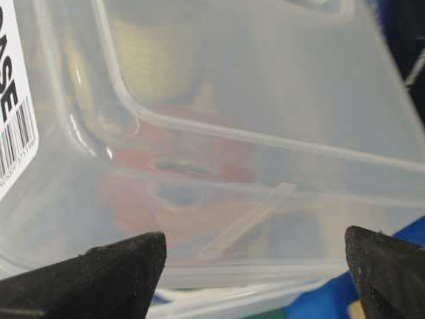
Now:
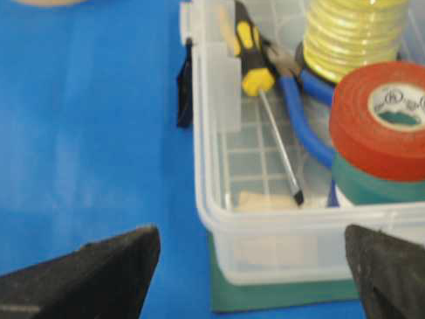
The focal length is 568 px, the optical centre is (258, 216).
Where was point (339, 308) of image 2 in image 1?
out of view
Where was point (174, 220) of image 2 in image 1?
out of view
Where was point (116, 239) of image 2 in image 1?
on the gripper
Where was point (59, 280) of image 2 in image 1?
on the gripper
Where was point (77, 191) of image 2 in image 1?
out of view
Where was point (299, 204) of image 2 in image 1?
hidden
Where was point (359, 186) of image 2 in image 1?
hidden
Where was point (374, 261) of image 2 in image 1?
on the gripper
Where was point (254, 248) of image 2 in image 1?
out of view
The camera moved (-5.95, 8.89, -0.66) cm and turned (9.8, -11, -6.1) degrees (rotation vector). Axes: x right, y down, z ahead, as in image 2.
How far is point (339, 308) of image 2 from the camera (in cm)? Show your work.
Same point in image 1: out of view, so can't triangulate
Depth ≈ 31.6 cm
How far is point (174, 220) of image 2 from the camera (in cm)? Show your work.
Same point in image 1: out of view, so can't triangulate
Depth ≈ 34.9 cm
